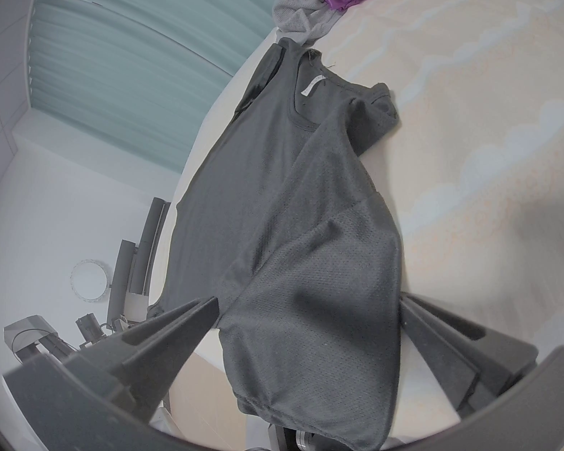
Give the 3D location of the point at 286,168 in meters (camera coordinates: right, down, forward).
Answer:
(0.004, -0.051, 0.164)

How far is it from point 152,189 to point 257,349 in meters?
2.716

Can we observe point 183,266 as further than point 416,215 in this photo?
Yes

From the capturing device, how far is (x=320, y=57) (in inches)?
7.41

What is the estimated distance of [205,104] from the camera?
5.020ft

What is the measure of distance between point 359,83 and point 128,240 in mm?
2582

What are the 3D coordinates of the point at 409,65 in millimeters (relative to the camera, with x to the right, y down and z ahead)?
(94, -118, 89)

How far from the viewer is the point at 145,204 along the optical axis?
2.090m

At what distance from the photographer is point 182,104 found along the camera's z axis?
1.515 metres

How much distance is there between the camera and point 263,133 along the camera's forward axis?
0.227 m

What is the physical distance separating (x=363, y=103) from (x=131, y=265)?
2.470m

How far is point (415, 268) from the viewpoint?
71 mm

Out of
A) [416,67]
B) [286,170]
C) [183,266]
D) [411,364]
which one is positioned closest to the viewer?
[411,364]

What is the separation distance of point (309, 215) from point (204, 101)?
1.967 metres

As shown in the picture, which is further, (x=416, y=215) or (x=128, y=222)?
(x=128, y=222)

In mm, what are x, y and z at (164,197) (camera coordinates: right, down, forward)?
(-1584, -340, 2290)

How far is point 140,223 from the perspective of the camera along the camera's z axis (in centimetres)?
200.7

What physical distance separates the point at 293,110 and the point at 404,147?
5.43 inches

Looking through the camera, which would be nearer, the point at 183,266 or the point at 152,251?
the point at 183,266

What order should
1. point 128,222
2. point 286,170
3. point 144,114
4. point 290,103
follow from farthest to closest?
point 128,222 → point 144,114 → point 290,103 → point 286,170

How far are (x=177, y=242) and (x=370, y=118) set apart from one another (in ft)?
1.652

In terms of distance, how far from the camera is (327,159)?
0.347 ft

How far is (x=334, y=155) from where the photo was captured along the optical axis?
0.340ft
